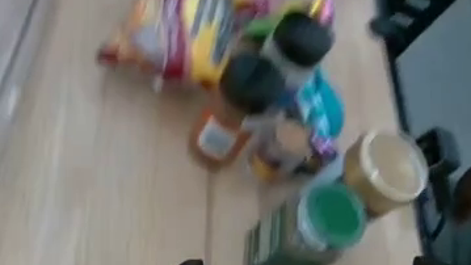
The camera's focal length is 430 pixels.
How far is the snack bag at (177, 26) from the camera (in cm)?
33.8
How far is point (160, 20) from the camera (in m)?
0.34
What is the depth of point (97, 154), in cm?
32.6
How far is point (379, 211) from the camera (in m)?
0.31
